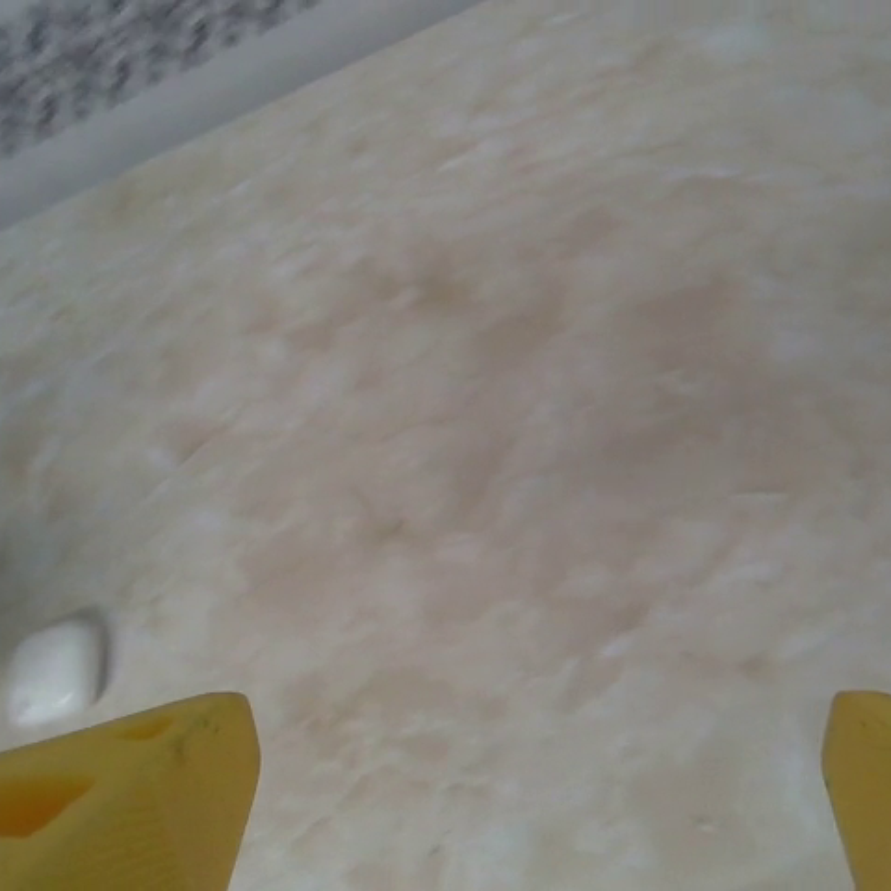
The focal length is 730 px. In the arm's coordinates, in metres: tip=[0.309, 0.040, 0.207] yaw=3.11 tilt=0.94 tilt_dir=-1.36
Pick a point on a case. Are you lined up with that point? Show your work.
Case: at (58, 671)
Spot straight below the gripper: (709, 776)
Error right in the image ≈ -0.299 m
Error up in the image ≈ 0.048 m
Image right, in the arm's axes = (cos(yaw), sin(yaw)) = (cos(3.11), sin(3.11)) = (-1.000, 0.032)
Image up, in the arm's axes = (-sin(yaw), cos(yaw)) = (-0.032, -1.000)
Move = error right × image right + error up × image up = -0.299 × (-1.000, 0.032) + 0.048 × (-0.032, -1.000) = (0.297, -0.058) m
Goal = tip + move = (0.309, 0.040) + (0.297, -0.058) = (0.606, -0.018) m
Distance to move = √(0.297² + (-0.058)²) = 0.303 m
Lined up (within 0.02 m)? 0.303 ≥ 0.02, so no
